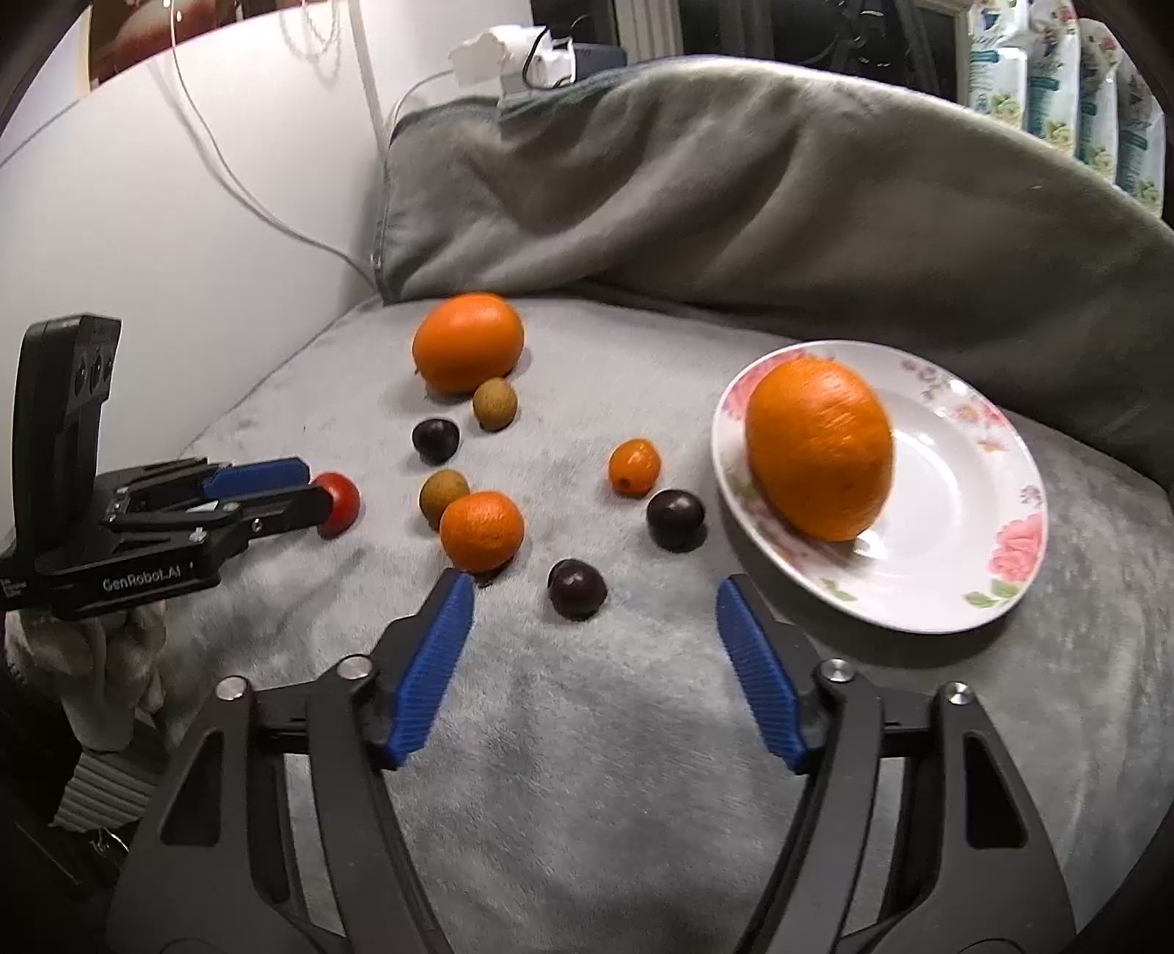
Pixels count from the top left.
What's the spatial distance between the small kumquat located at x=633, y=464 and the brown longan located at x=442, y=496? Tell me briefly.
My estimate is 3.5 inches.
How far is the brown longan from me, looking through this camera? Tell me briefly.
It's 8.0 inches away.
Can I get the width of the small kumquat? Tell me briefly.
The small kumquat: about 1.0 inches.
